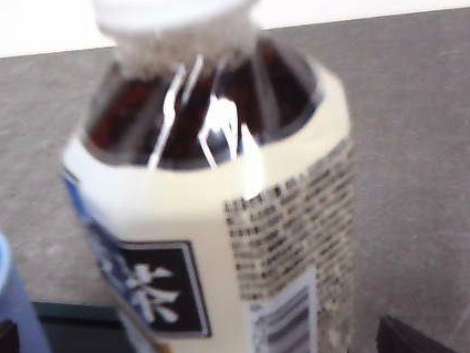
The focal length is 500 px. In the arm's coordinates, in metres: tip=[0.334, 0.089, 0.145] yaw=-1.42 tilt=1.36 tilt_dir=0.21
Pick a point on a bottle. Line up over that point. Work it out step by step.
Bottle: pixel (217, 228)
Where the gripper would land: (201, 333)
Error right in the picture ≈ 0.014 m
Error up in the picture ≈ -0.024 m (as if seen from straight overhead; perspective puts the point's pixel above the landing spot)
Picture right, in the arm's axes = (cos(yaw), sin(yaw)) = (cos(-1.42), sin(-1.42)) = (0.150, -0.989)
Picture up, in the arm's axes = (-sin(yaw), cos(yaw)) = (0.989, 0.150)
Move = error right × picture right + error up × picture up = 0.014 × (0.150, -0.989) + (-0.024) × (0.989, 0.150) = (-0.022, -0.017) m
Goal = tip + move = (0.334, 0.089) + (-0.022, -0.017) = (0.312, 0.072) m
Length of the move = √((-0.022)² + (-0.017)²) = 0.028 m
Lined up already (within 0.02 m)? 0.028 ≥ 0.02, so no
